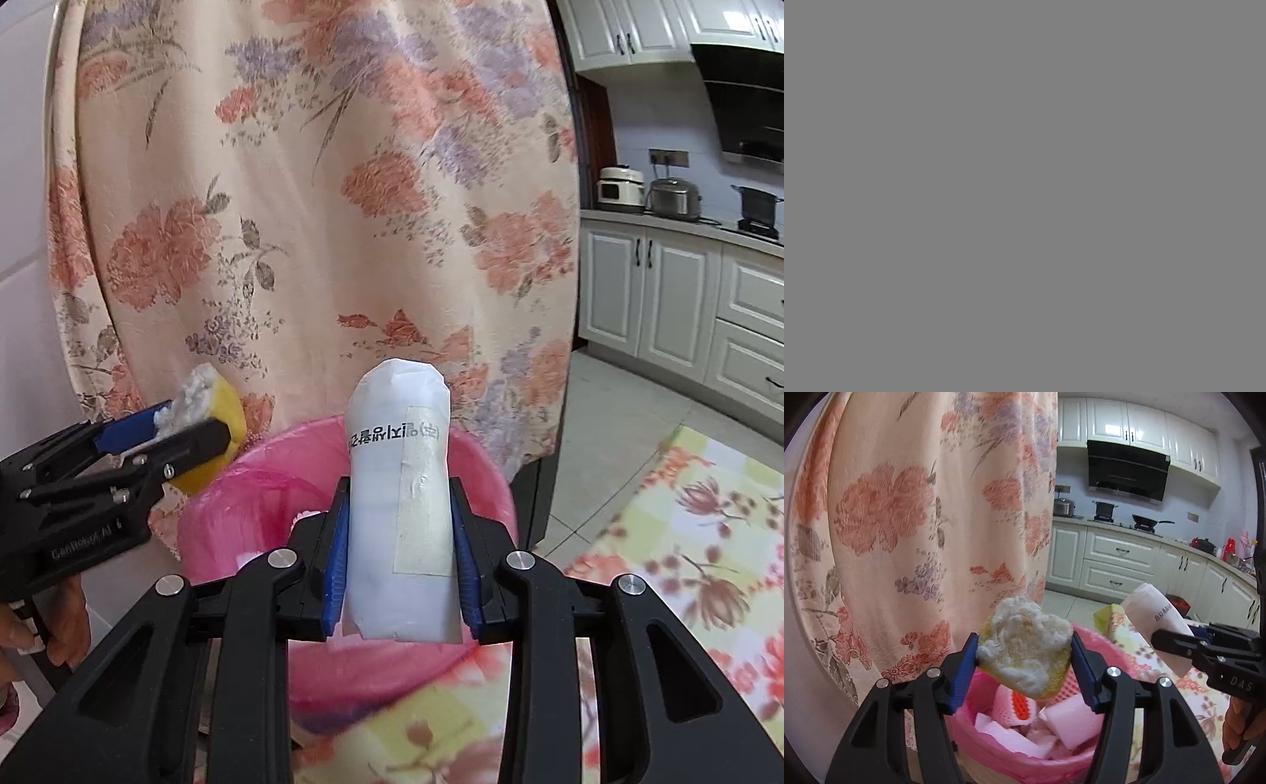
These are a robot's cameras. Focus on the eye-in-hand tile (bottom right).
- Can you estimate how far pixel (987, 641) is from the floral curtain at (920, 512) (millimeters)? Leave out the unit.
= 151
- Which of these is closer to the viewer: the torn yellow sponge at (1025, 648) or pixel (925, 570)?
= torn yellow sponge at (1025, 648)
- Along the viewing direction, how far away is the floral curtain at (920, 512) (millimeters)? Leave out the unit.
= 161
